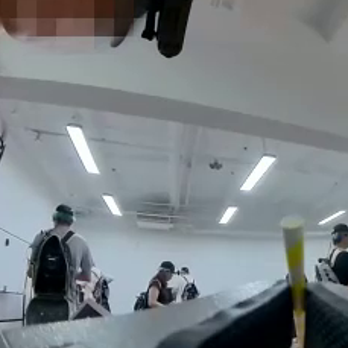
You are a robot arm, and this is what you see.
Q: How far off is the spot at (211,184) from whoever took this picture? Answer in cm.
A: 553.4 cm
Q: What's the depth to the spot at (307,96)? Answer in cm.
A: 159.8 cm
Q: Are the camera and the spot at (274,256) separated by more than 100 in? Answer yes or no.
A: Yes
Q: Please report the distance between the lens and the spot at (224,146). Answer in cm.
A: 424.2 cm
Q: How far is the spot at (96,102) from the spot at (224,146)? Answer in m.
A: 3.005 m
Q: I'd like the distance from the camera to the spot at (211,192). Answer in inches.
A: 231.0 in
